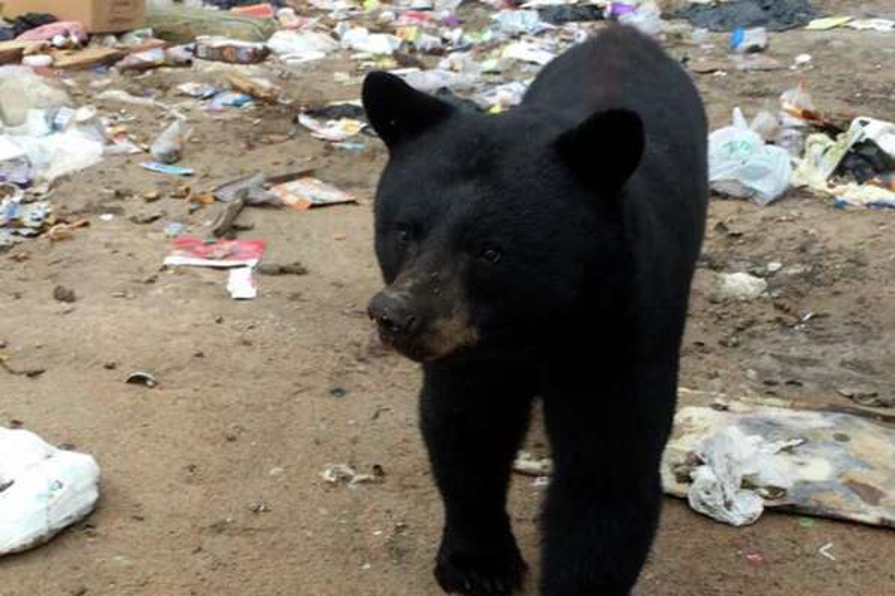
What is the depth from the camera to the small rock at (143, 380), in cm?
399.0
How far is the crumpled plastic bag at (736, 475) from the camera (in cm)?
348.0
